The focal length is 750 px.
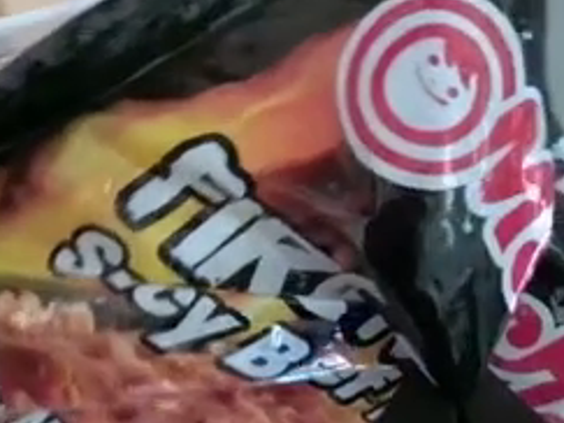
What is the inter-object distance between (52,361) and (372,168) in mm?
53

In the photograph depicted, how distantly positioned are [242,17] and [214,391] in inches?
2.01

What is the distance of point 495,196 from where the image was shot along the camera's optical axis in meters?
0.09

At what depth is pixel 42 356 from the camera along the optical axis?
0.350ft

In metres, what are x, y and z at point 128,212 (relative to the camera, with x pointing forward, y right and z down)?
(0.098, -0.019, 0.000)

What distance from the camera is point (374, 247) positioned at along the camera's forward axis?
90 millimetres

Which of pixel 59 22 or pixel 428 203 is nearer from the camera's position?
pixel 428 203

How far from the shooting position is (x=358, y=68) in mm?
89

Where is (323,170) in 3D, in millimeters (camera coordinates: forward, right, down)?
(92, 5, -5)

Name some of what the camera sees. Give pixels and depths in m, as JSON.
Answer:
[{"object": "black packet", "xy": [307, 289], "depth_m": 0.097}]

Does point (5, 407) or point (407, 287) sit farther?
point (5, 407)

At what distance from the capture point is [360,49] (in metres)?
0.09

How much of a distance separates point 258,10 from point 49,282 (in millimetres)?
45

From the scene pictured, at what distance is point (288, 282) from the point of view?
97mm

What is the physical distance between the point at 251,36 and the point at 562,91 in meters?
1.46

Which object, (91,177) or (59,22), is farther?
(59,22)

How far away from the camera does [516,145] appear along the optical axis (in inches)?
3.48

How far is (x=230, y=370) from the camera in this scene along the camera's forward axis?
4.10 inches
